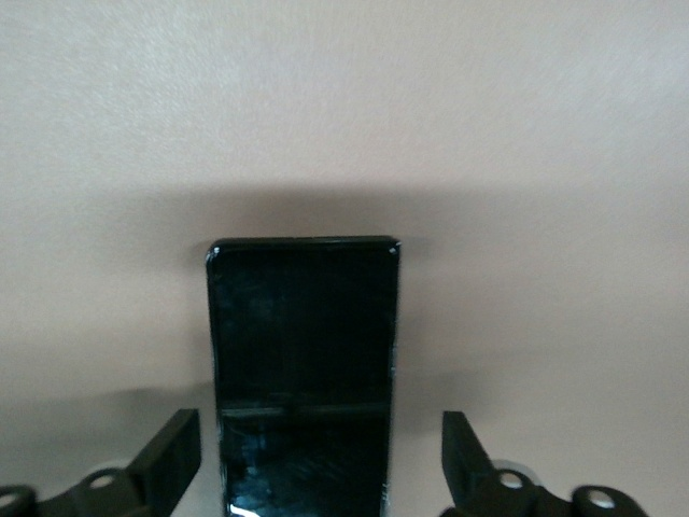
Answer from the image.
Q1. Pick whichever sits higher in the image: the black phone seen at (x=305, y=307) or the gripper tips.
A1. the black phone seen at (x=305, y=307)

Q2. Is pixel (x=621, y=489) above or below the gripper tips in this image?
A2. below

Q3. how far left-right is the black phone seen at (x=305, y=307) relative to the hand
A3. left by 0.5 cm

